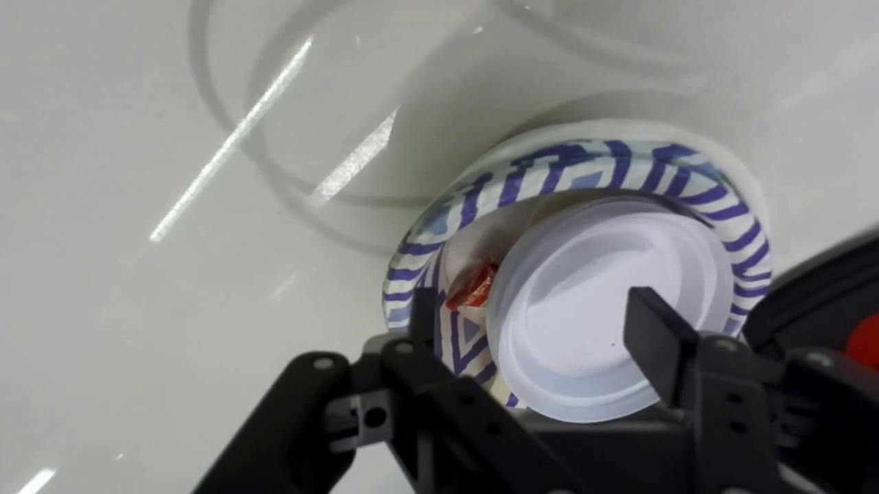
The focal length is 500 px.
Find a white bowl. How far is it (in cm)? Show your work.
Position in the image: (584, 302)
Opposite edges: (490, 342), (731, 278)
Apparent size = √((731 - 490)² + (342 - 278)²) = 249 px
Real size ≈ 9.6 cm
Distance = focal length · real size / apparent size = 500 · 9.6 / 249 = 19.3 cm
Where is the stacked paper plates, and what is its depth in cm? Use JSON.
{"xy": [569, 168], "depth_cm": 15.4}
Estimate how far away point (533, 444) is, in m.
0.080
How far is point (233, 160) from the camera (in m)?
0.220
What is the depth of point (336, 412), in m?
0.110
